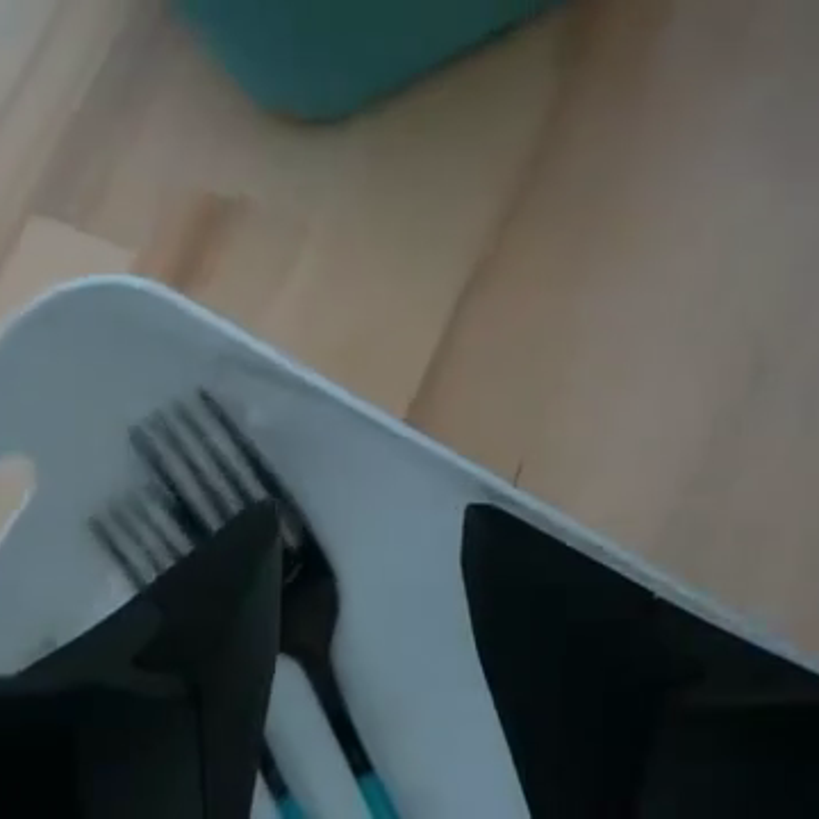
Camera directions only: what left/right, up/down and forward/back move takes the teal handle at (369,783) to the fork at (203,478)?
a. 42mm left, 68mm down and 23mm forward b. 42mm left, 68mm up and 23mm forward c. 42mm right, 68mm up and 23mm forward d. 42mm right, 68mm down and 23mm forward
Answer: b. 42mm left, 68mm up and 23mm forward
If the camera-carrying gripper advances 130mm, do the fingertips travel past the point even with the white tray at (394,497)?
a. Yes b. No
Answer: a. Yes
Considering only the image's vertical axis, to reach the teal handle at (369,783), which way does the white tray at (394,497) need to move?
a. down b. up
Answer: a. down
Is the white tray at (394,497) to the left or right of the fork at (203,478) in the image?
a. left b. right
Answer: b. right
